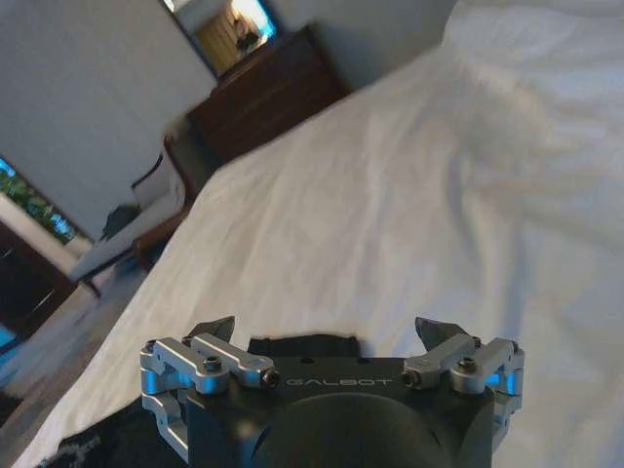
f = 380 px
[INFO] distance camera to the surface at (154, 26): 306.6cm.
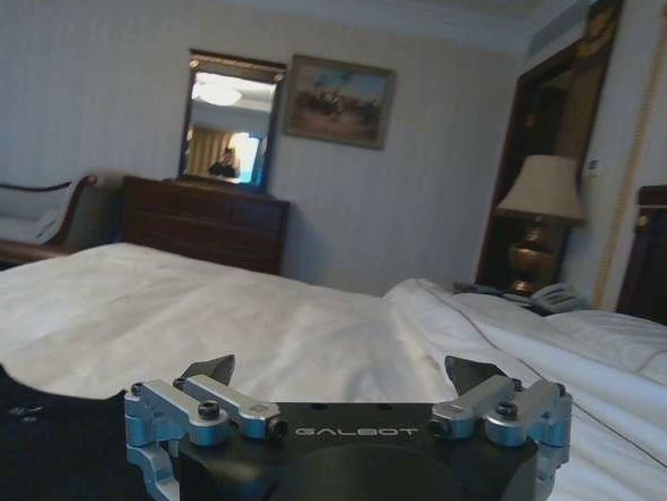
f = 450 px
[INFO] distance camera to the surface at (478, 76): 349.9cm.
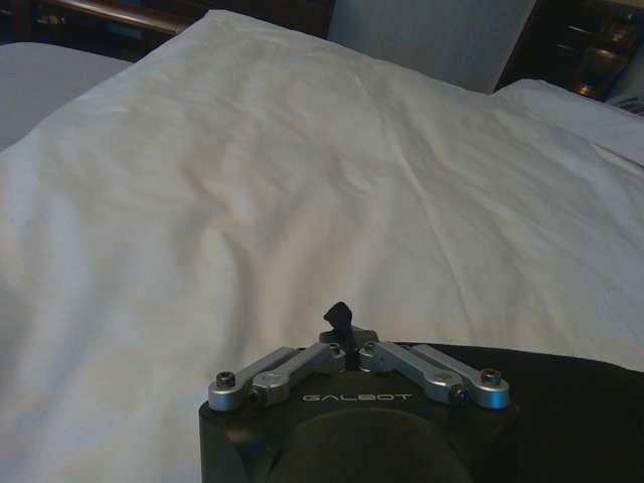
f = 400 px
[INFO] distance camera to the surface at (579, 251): 44.4cm.
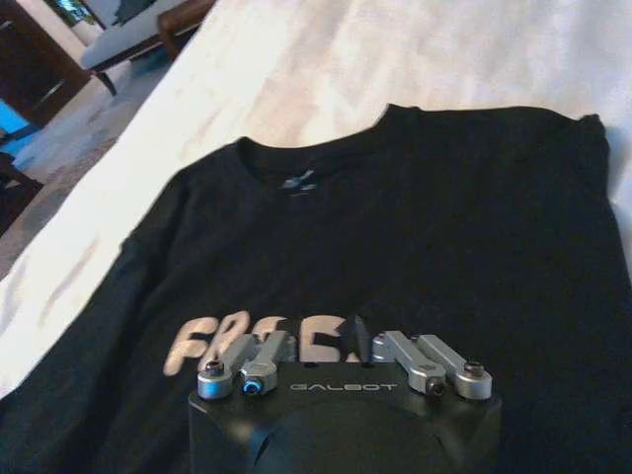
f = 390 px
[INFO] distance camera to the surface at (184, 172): 44.5cm.
